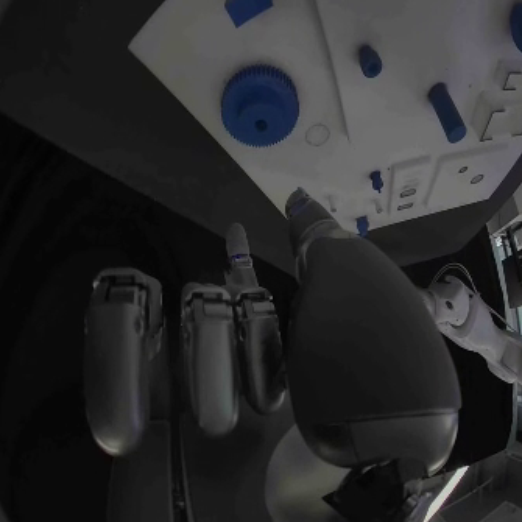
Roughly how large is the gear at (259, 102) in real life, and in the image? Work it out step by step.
Physical size ≈ 5.5 cm
Opposite edges: (259, 64), (259, 147)
Size in the image = 147 − 64 = 83 px
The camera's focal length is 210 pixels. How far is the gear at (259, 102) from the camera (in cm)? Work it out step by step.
Distance = focal length × physical size ÷ size in the image = 210 × 5.5 ÷ 83 = 13.9 cm
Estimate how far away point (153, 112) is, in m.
0.14
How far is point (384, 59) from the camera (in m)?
0.11
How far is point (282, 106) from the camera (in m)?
0.14
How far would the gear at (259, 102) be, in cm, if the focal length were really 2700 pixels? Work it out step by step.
Distance = focal length × physical size ÷ size in the image = 2700 × 5.5 ÷ 83 = 178.9 cm
